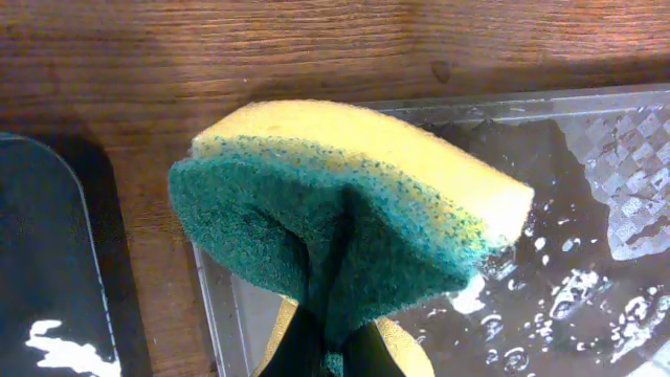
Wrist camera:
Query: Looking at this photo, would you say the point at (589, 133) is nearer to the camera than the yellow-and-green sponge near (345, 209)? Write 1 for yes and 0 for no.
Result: 0
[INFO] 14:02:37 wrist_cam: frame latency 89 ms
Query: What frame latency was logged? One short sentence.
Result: The logged frame latency was 89 ms.
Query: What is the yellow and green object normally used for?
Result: Scrubbing and wiping surfaces
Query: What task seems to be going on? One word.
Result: Cleaning
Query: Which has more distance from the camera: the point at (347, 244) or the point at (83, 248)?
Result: the point at (83, 248)
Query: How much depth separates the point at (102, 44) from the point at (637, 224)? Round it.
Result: ~0.07 metres
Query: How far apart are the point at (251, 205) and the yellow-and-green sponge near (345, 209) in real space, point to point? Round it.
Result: ~0.02 metres
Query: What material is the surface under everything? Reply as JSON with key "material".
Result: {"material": "wood"}
